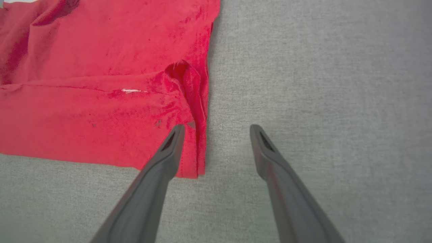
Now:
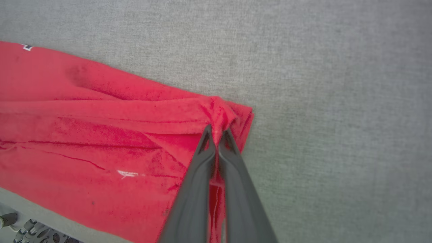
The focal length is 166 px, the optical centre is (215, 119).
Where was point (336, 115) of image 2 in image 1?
[292, 104]
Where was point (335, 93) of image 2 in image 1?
[288, 88]
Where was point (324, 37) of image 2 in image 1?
[275, 49]
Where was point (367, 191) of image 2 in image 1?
[327, 164]
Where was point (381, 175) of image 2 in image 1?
[336, 149]
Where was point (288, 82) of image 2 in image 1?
[251, 83]
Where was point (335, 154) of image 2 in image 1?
[296, 136]
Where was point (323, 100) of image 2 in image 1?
[279, 94]
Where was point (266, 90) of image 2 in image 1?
[235, 92]
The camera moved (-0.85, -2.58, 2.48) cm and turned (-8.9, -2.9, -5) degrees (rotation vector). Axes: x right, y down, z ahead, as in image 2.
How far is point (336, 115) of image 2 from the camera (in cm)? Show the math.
Same point in image 1: (292, 104)
Lens distortion: small
Corrected for the turn = (292, 104) rotated by (8.9, 2.9, 5) degrees = (307, 84)
Disparity in y = 84 - 115 = -31 px
Pixels from centre = 84 - 119 = -35 px
Depth = (focal length × move down - pixels from centre × move ahead) / disparity = (166 × (-2.58) - (-35) × 2.48) / (-31) = (-428.28 - (-86.8)) / (-31) = -341.48 / (-31) = 11.0 cm
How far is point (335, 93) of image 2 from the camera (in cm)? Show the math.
Same point in image 1: (288, 88)
Lens distortion: small
Corrected for the turn = (288, 88) rotated by (8.9, 2.9, 5) degrees = (305, 67)
Disparity in x = 305 - 335 = -30 px
Pixels from centre = 305 - 215 = 90 px
Depth = (focal length × move right - pixels from centre × move ahead) / disparity = (166 × (-0.85) - 90 × 2.48) / (-30) = (-141.1 - 223.2) / (-30) = -364.3 / (-30) = 12.1 cm
